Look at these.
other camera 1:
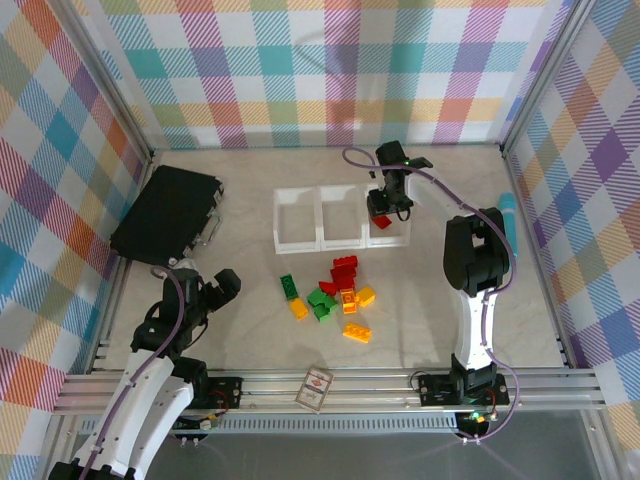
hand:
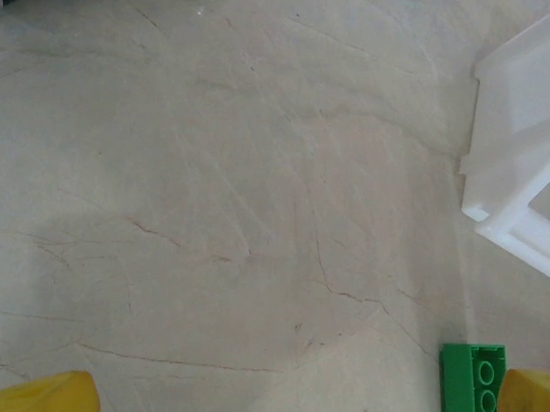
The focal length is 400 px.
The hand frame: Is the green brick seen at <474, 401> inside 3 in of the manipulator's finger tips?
No
